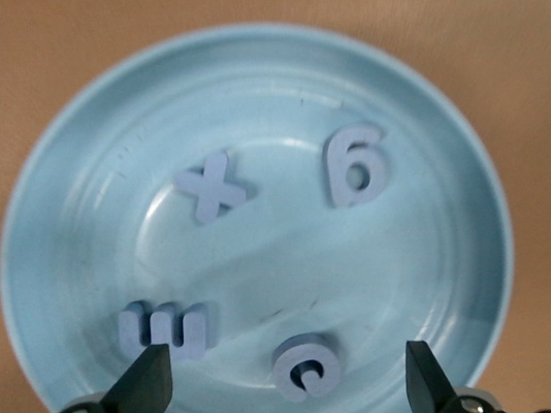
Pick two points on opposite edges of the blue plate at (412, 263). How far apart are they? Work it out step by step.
Actual size ≈ 19.4 cm
Edges: (3, 237), (511, 237)
Size in pixels = 511 - 3 = 508 px
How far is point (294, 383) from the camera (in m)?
0.185
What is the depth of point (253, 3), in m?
0.160
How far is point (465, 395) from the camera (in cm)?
10.7
